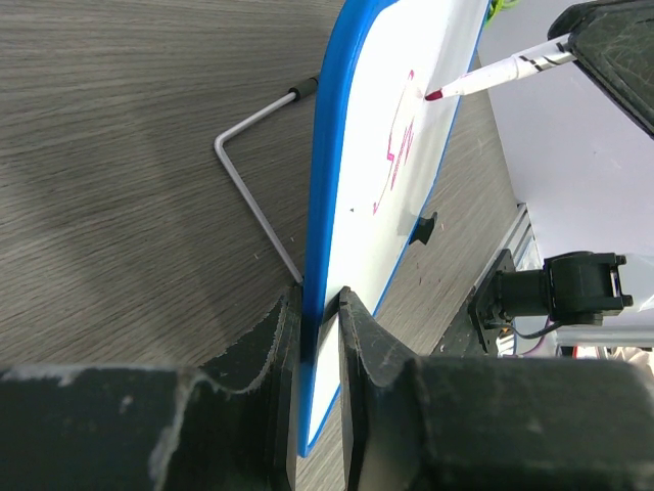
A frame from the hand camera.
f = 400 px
Where along the depth axis is point x=536, y=406, counting from the camera? Use a full sentence.
The camera sees point x=536, y=406 at a depth of 3.2 centimeters.
the depth at point x=488, y=39? Use a full sentence.
The distance from the camera to point x=488, y=39 comes out to 69.5 centimeters.
distance camera point x=403, y=296
Use a full sentence.
Point x=403, y=296 lies at roughly 37.8 centimeters from the camera.
What depth does the camera see point x=224, y=251 at? Use a full sentence.
Point x=224, y=251 has a depth from the camera of 22.7 centimeters.
Of point x=226, y=43 and point x=165, y=318, which is a longer way from the camera? Use a full sentence.
Comparing point x=226, y=43 with point x=165, y=318, the object at greater depth is point x=226, y=43.
Estimate the distance between the camera and point x=250, y=291. Use a full sentence.
The camera is separated from point x=250, y=291 by 23.7 centimeters.
